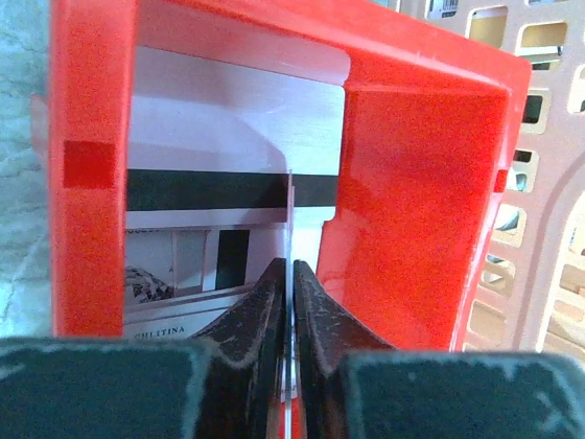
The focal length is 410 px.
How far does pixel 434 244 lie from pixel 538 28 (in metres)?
0.080

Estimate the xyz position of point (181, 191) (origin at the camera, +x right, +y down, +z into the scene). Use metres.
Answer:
(-0.037, -0.009, 0.135)

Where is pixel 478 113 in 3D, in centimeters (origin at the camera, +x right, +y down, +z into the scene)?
(5.5, -3.1, 12.0)

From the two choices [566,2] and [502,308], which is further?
[502,308]

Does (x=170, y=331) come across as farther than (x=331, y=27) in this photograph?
Yes

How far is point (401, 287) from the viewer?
0.494 ft

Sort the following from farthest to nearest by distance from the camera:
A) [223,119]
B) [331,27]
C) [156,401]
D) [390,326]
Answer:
1. [390,326]
2. [223,119]
3. [331,27]
4. [156,401]

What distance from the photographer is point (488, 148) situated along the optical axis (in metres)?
0.119

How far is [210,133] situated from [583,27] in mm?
120

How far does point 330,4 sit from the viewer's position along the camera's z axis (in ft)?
0.245

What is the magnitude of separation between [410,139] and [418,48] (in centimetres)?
5.4

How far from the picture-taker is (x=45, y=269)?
0.131 meters

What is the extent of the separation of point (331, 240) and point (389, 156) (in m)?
0.047

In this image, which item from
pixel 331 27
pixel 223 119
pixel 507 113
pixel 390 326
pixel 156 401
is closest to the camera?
pixel 156 401

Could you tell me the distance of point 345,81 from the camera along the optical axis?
15.3cm

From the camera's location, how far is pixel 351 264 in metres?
0.171

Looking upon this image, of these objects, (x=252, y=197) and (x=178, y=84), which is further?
(x=252, y=197)

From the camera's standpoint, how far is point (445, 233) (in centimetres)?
13.4

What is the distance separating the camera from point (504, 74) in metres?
0.110

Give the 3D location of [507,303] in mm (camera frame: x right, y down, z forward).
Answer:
(81, 31, 153)

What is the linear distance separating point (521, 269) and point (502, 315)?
0.067 ft

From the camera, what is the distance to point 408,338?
150 millimetres

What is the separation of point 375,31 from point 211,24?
0.033m
